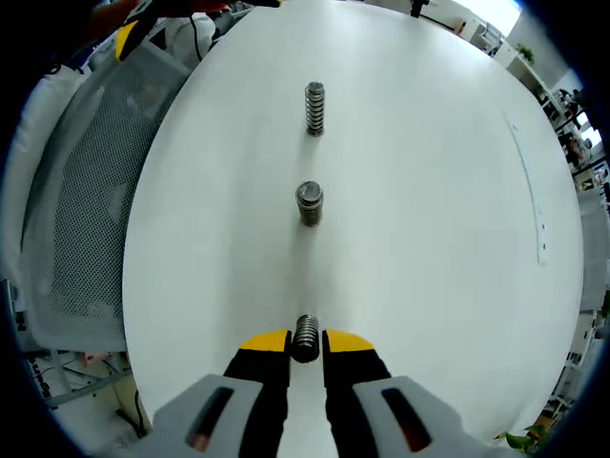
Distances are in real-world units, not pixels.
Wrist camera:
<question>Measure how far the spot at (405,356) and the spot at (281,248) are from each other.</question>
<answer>Approximately 5.8 in.</answer>
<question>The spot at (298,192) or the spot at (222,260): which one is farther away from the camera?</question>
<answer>The spot at (222,260).</answer>
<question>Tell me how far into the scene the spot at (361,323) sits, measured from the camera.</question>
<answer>Approximately 5.8 in.</answer>
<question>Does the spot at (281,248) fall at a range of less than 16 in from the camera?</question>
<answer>Yes.</answer>
